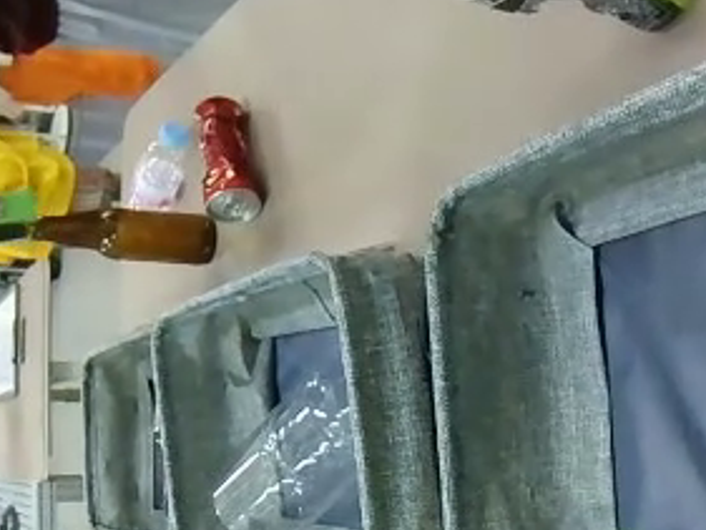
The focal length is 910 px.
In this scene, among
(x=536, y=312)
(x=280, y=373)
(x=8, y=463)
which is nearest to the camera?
(x=536, y=312)

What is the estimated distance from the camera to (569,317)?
0.476m

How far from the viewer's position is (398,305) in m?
0.545

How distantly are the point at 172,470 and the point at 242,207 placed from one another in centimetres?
26.2

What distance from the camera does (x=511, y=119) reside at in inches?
21.71

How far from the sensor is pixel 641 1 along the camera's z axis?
1.380ft

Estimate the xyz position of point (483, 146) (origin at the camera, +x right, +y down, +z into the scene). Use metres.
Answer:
(0.084, -0.076, 0.574)

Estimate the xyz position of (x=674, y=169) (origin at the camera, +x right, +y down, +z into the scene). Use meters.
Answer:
(0.155, -0.047, 0.419)

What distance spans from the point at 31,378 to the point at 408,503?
2259 millimetres

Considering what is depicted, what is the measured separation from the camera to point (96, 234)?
0.890 metres

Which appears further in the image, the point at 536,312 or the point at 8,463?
the point at 8,463

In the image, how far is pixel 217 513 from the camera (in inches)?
29.37

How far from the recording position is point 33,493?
2.419 meters

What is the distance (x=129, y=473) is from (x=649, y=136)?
0.841m

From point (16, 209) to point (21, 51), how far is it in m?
1.621

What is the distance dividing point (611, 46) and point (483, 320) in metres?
0.168

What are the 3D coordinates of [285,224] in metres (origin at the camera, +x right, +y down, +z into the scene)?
(-0.060, -0.036, 0.806)

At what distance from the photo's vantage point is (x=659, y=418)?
1.398ft

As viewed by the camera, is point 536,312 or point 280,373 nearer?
point 536,312

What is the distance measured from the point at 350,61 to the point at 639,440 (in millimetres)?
411

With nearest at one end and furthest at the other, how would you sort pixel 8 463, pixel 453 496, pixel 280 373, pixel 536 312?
pixel 453 496 → pixel 536 312 → pixel 280 373 → pixel 8 463

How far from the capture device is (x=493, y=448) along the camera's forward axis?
0.459 metres

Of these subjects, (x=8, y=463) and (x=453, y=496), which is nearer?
(x=453, y=496)
